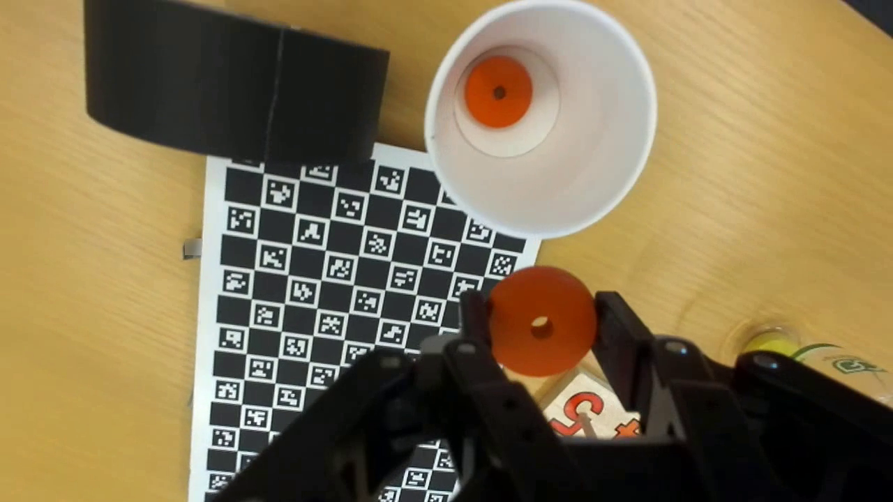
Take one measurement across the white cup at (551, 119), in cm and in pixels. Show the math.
Real span: about 8.9 cm
Edges: (425, 119), (656, 119)
Span in pixels = 656 - 425 = 231 px
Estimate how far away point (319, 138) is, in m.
0.20
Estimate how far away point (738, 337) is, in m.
0.35
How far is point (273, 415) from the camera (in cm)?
35.0
